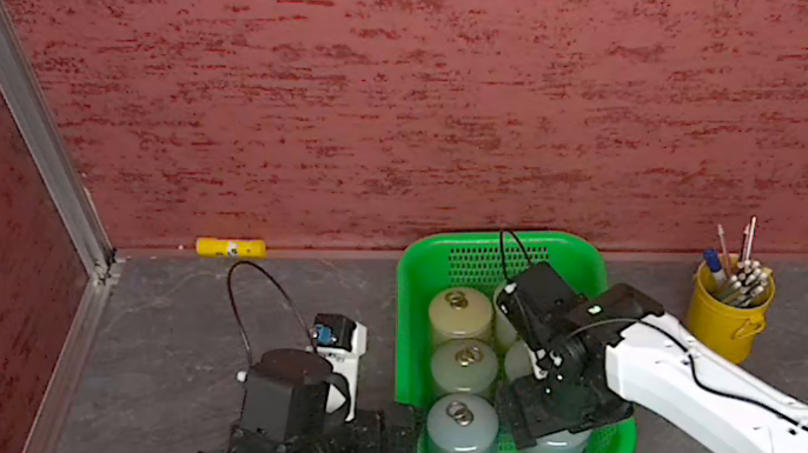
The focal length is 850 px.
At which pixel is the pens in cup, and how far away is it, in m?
(742, 281), 0.976 m
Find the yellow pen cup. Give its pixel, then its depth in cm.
(734, 328), 105.1 cm
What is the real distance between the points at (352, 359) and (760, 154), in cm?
66.4
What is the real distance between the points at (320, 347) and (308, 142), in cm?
45.9
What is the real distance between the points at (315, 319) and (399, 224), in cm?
49.7
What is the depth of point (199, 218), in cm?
122.0
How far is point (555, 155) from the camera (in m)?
1.133
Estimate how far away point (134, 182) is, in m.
1.177
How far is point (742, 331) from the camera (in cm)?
104.9
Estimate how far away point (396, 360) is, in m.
0.990
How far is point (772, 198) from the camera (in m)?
1.187
